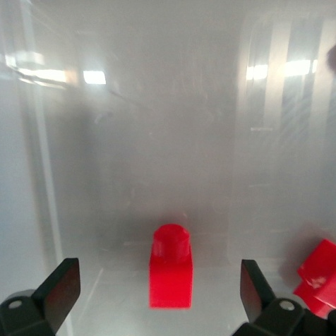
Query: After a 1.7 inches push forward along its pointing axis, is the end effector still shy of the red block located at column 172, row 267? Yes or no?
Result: No.
